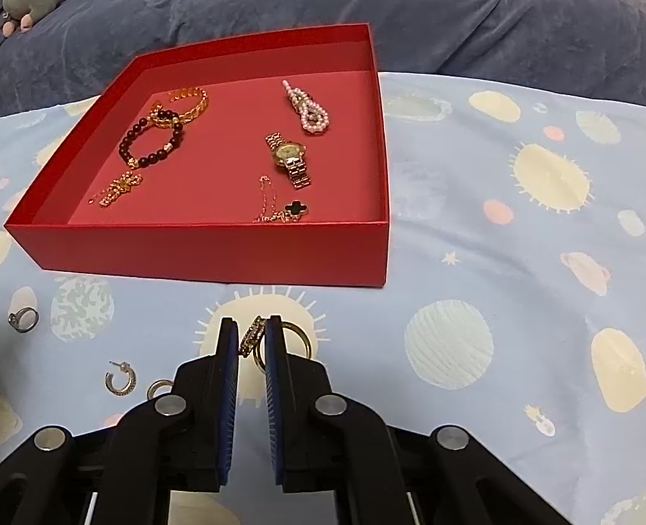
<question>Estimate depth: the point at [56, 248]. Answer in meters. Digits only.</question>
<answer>0.207</answer>
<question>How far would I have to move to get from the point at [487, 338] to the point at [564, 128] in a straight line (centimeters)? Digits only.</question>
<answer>21.3</answer>
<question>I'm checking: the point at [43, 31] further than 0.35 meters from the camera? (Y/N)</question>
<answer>Y</answer>
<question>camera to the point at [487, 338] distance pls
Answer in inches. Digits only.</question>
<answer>7.3</answer>
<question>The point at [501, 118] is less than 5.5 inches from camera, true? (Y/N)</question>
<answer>N</answer>
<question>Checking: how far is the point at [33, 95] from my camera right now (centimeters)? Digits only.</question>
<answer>81.4</answer>
